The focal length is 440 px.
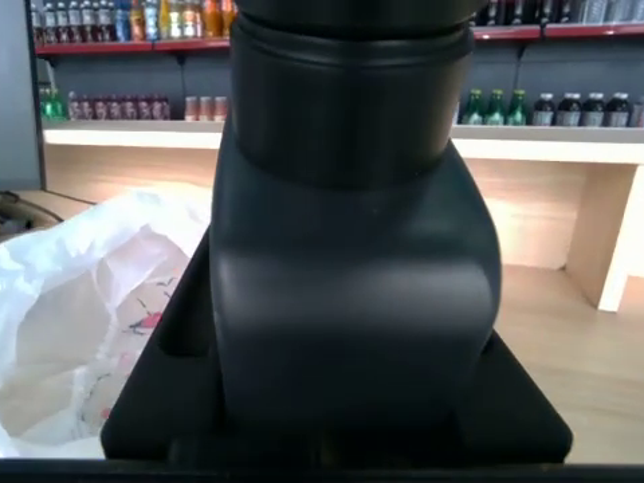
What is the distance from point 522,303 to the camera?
51.0 cm

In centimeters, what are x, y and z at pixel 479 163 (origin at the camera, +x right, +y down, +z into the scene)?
(19.2, -9.7, 56.4)

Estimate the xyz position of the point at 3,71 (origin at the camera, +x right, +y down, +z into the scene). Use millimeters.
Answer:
(-414, -222, 533)

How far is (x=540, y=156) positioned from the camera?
477 millimetres

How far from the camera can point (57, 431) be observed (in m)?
0.308

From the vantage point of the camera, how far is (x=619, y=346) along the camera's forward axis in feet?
1.433

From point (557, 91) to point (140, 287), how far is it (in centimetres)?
186.5

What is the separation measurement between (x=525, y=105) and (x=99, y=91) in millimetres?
1839

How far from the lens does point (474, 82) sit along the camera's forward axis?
1893 millimetres

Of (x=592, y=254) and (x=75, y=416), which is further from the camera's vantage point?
(x=592, y=254)

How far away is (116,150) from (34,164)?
0.416 ft

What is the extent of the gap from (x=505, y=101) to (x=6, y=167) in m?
1.800

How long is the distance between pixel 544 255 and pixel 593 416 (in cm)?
27.6

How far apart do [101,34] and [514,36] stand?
160.0 centimetres

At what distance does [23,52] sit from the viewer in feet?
1.745

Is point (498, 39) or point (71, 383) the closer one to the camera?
point (71, 383)

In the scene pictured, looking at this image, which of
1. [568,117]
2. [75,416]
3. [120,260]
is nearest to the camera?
[75,416]

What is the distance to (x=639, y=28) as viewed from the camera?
1564 mm

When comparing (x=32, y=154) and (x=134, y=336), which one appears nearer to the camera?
(x=134, y=336)

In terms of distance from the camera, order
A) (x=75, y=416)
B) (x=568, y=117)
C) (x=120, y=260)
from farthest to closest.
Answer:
(x=568, y=117) > (x=120, y=260) > (x=75, y=416)

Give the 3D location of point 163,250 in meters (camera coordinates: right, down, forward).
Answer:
(-0.162, 0.009, 0.436)

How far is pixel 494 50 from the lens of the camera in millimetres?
1789

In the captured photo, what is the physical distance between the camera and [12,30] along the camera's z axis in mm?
527
